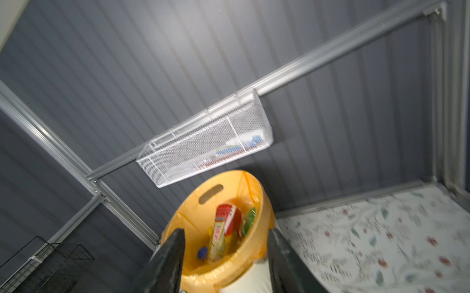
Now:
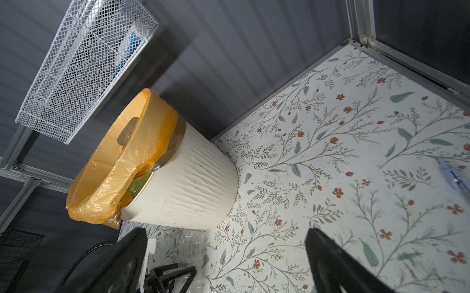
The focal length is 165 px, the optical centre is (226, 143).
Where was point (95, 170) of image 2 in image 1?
[178, 223]
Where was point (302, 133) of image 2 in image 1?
[384, 263]
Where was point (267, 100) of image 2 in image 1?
[335, 204]
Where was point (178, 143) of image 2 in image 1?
hidden
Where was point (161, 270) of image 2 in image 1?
out of view
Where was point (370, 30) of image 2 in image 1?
[459, 179]
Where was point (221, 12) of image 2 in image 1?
[318, 129]
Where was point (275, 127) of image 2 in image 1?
[347, 240]
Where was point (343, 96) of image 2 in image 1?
[436, 242]
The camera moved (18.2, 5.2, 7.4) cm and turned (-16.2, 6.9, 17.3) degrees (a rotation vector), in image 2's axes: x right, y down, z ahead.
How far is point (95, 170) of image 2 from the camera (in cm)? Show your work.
In image 1: (178, 223)
Lens distortion: small, but non-square pixels can throw off triangulation
Depth by eye ~ 40.2 cm
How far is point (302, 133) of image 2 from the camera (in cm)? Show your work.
In image 1: (384, 263)
Lens distortion: small, but non-square pixels can throw off triangulation
Depth by eye ~ 40.6 cm
